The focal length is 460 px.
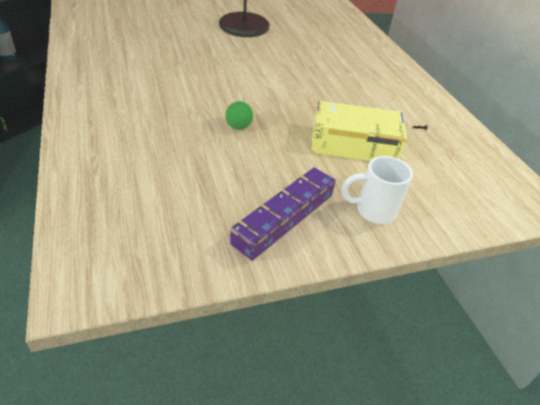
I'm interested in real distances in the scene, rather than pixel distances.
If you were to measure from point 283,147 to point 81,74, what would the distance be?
0.507 metres

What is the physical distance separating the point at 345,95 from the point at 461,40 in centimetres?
59.8

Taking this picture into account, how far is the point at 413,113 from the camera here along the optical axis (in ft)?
3.405

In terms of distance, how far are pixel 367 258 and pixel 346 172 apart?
8.07 inches

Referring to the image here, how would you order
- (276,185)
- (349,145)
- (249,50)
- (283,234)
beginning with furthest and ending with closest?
(249,50) > (349,145) > (276,185) > (283,234)

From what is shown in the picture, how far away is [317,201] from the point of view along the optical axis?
77.4cm

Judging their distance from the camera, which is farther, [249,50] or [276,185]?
[249,50]

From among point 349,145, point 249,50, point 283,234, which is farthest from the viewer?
point 249,50

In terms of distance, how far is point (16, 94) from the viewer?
2.158m

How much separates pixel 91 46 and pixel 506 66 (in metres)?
1.100

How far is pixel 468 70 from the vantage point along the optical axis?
4.646 ft

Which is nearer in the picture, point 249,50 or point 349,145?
point 349,145

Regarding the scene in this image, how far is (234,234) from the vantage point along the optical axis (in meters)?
0.690

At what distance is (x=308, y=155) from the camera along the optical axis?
894 mm

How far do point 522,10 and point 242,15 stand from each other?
73.9cm

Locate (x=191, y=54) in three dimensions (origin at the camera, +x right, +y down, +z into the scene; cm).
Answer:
(-19.6, -37.0, 115.3)

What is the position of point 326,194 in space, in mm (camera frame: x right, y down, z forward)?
(96, -13, 789)

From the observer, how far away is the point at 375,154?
2.912ft

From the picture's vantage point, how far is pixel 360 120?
0.882 metres

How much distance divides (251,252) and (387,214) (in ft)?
0.785

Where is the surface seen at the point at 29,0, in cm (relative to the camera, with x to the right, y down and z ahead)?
(-105.5, -88.4, 199.8)

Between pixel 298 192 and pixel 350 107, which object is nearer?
pixel 298 192

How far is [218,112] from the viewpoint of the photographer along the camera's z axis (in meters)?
0.975
